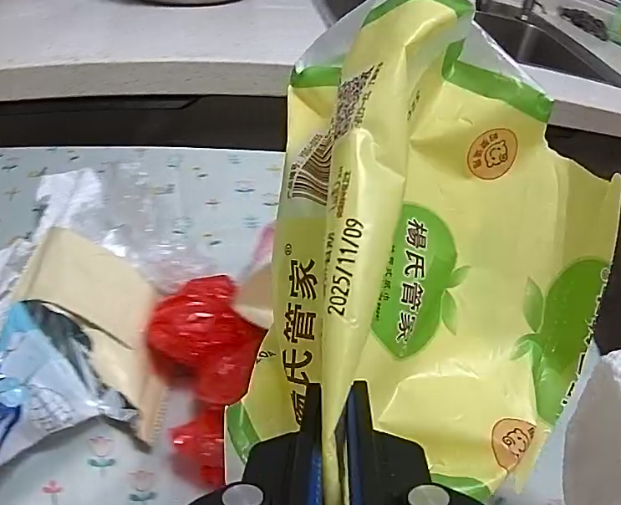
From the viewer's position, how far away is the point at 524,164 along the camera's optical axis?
0.157m

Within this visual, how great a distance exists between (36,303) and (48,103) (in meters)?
0.324

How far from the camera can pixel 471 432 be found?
0.442 feet

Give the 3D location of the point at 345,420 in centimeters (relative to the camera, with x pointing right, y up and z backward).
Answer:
(0.7, -3.6, -10.5)

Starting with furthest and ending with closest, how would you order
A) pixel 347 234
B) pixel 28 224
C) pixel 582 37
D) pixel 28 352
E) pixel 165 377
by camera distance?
1. pixel 582 37
2. pixel 28 224
3. pixel 165 377
4. pixel 28 352
5. pixel 347 234

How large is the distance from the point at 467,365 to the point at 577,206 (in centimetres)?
6.6

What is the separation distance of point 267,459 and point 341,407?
0.066 feet

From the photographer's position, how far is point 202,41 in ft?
1.810

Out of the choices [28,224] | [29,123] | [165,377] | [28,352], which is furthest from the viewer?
[29,123]

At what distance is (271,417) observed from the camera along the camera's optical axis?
136 mm

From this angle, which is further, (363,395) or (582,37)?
(582,37)

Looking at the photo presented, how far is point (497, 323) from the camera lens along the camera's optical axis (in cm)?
15.8

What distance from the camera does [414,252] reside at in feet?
0.472

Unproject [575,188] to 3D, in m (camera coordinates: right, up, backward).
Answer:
(0.089, 0.022, -0.157)

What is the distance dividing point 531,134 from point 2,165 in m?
0.497

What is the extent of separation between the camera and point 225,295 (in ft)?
0.979

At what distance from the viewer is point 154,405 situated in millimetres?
279

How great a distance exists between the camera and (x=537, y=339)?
0.160 metres

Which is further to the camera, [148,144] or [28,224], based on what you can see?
[148,144]

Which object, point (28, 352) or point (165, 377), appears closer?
point (28, 352)

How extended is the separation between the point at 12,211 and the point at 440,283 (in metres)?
0.405

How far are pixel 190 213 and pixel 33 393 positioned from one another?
0.727 ft

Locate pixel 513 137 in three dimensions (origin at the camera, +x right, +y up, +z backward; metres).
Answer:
(0.065, 0.037, -0.153)
